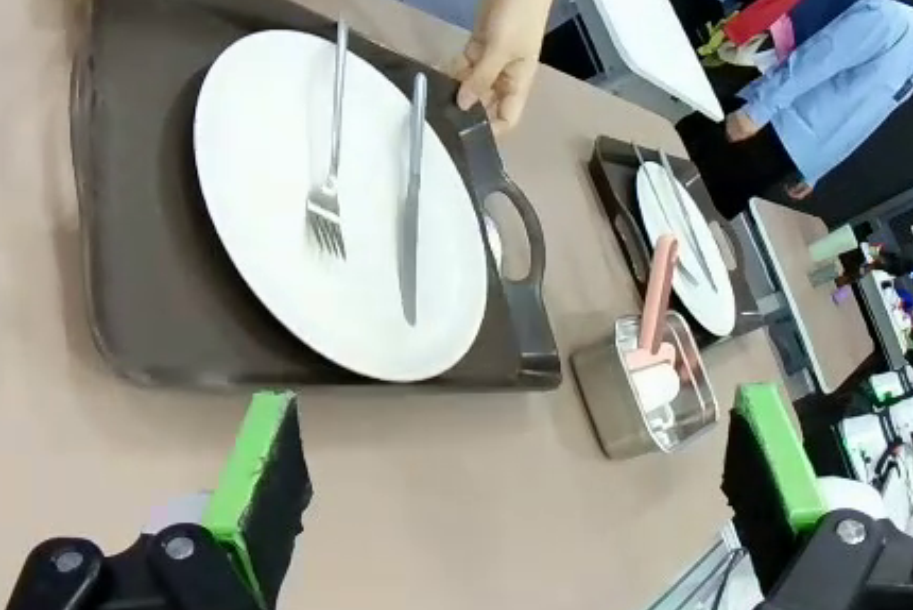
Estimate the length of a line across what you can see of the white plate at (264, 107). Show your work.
Actual size ≈ 25.5 cm
Edges: (232, 45), (447, 367)
Size in pixels = √((447 − 232)² + (367 − 45)²) = 387 px
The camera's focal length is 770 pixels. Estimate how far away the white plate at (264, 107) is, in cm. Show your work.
Distance = focal length × actual size ÷ size in pixels = 770 × 25.5 ÷ 387 = 50.7 cm
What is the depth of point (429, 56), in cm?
73.3
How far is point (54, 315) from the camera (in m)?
0.32
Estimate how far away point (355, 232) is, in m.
0.52
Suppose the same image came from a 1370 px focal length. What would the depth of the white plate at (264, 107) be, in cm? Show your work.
Distance = focal length × actual size ÷ size in pixels = 1370 × 25.5 ÷ 387 = 90.3 cm
